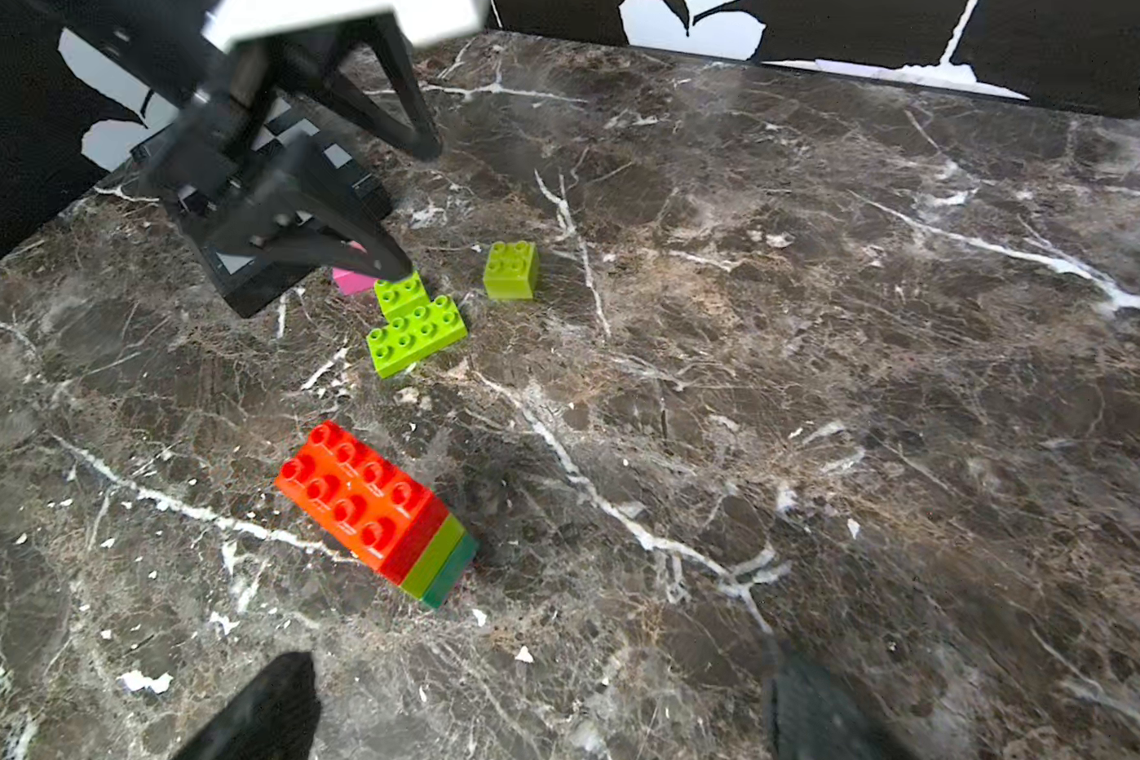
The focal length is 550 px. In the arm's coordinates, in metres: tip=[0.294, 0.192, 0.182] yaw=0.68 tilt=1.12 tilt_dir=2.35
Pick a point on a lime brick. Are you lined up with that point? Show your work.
Lime brick: at (448, 536)
Spot straight below the gripper: (616, 749)
Offset right in the picture ≈ -0.058 m
Offset up in the picture ≈ 0.064 m
Picture right, in the arm's axes = (cos(yaw), sin(yaw)) = (cos(0.68), sin(0.68)) = (0.778, 0.629)
Picture up, in the arm's axes = (-sin(yaw), cos(yaw)) = (-0.629, 0.778)
Move = offset right · picture right + offset up · picture up = -0.058 · (0.778, 0.629) + 0.064 · (-0.629, 0.778) = (-0.085, 0.013) m
Goal = tip + move = (0.294, 0.192) + (-0.085, 0.013) = (0.209, 0.205) m
Distance to move = √((-0.085)² + 0.013²) = 0.086 m
Lined up (within 0.02 m)? 0.086 ≥ 0.02, so no
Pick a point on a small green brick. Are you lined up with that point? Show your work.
Small green brick: at (415, 336)
Spot straight below the gripper: (616, 749)
Offset right in the picture ≈ -0.116 m
Offset up in the picture ≈ 0.212 m
Picture right, in the arm's axes = (cos(yaw), sin(yaw)) = (cos(0.68), sin(0.68)) = (0.778, 0.629)
Picture up, in the arm's axes = (-sin(yaw), cos(yaw)) = (-0.629, 0.778)
Move = offset right · picture right + offset up · picture up = -0.116 · (0.778, 0.629) + 0.212 · (-0.629, 0.778) = (-0.224, 0.092) m
Goal = tip + move = (0.294, 0.192) + (-0.224, 0.092) = (0.070, 0.284) m
Distance to move = √((-0.224)² + 0.092²) = 0.242 m
Lined up (within 0.02 m)? 0.242 ≥ 0.02, so no
